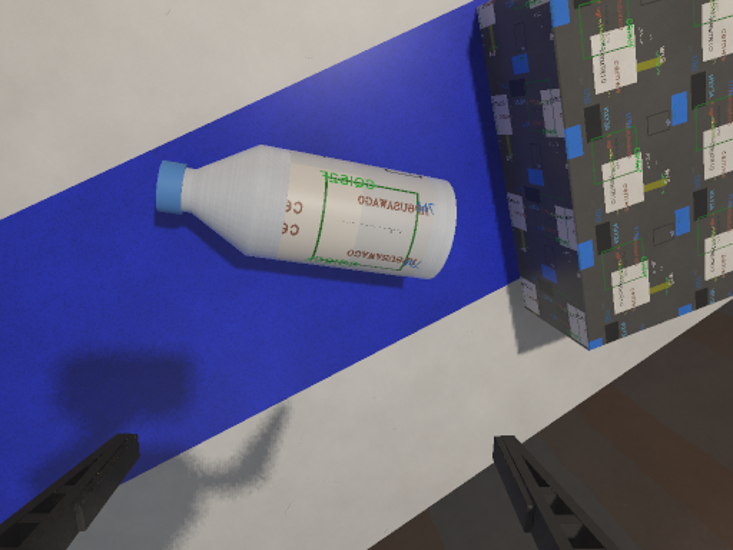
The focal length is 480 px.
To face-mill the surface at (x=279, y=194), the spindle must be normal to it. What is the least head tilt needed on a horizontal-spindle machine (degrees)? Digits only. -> 71
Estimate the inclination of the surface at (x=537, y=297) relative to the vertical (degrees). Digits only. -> 0
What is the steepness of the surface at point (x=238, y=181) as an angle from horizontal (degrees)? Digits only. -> 42
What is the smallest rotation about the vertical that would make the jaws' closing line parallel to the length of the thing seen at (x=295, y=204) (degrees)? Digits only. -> 11
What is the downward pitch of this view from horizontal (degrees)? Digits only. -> 68
